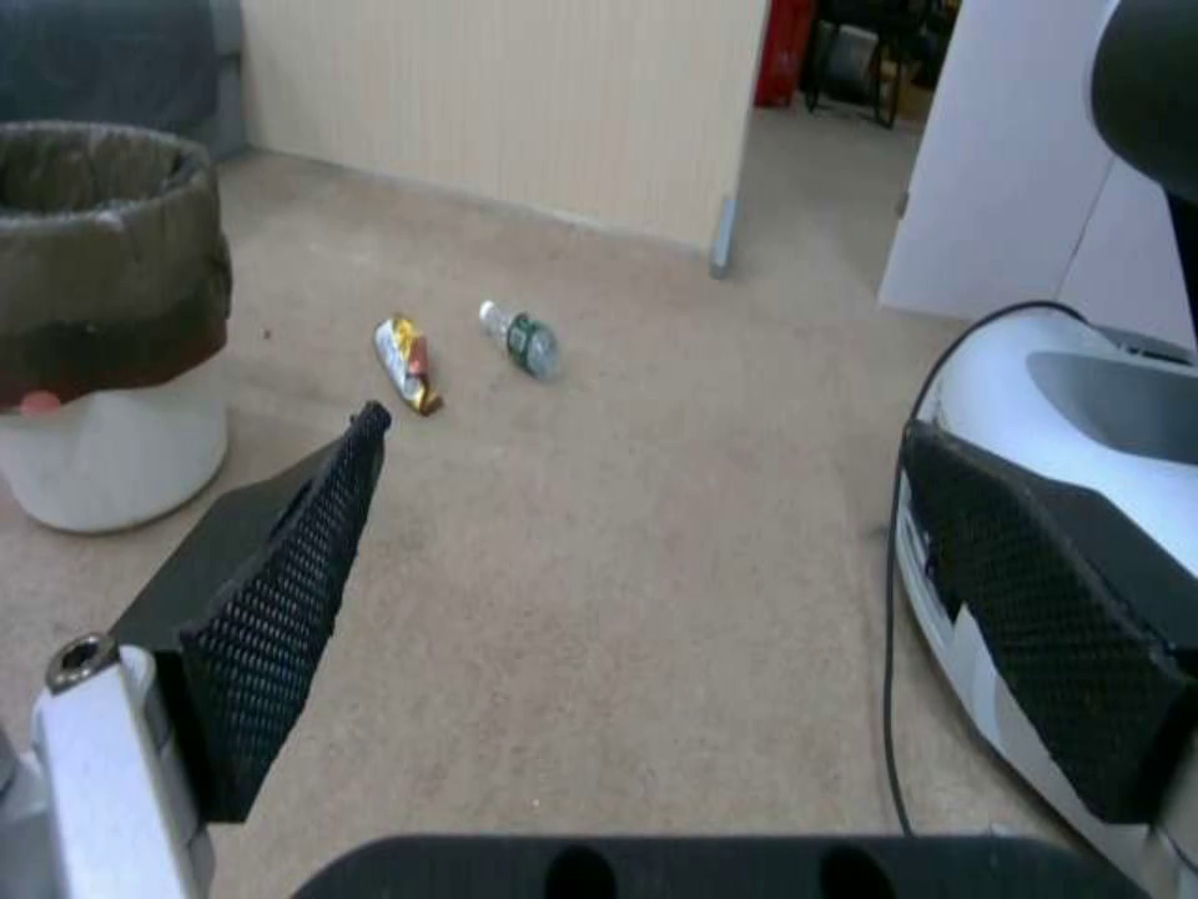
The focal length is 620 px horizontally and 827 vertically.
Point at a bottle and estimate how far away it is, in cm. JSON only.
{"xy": [522, 335], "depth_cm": 95.9}
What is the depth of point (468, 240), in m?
1.347
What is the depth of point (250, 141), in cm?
156.5
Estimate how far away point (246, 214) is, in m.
1.270
